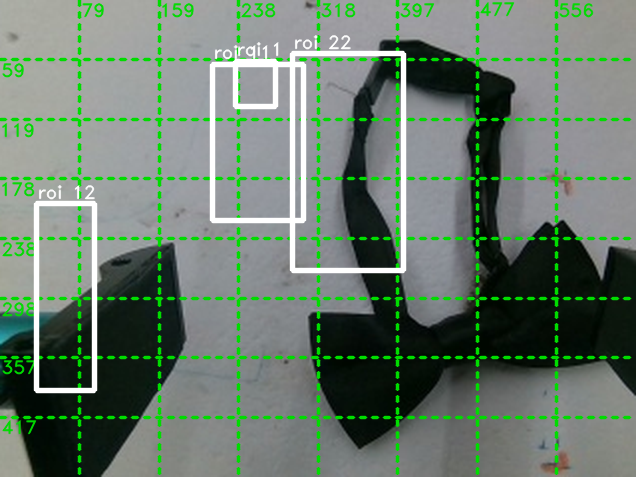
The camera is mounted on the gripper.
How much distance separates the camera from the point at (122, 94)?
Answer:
From where the picture was taken, the point at (122, 94) is about 20.8 cm away.
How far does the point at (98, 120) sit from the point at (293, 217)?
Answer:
The point at (98, 120) lies at a distance from the point at (293, 217) of about 10.8 cm.
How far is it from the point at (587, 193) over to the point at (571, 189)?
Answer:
In the real scene, the point at (587, 193) and the point at (571, 189) are separated by 0.6 cm, point to point.
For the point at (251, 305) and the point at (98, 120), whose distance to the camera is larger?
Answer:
Checking the point at (251, 305) against the point at (98, 120), the farther from the camera turns out to be the point at (98, 120).
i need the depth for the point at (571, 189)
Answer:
The camera is separated from the point at (571, 189) by 15.8 cm.
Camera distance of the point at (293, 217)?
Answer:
The point at (293, 217) sits 17.5 cm from the camera.
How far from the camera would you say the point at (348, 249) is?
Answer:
Seen from the camera, the point at (348, 249) lies at a depth of 16.7 cm.
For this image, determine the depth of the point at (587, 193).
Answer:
The scene depth at the point at (587, 193) is 15.6 cm.
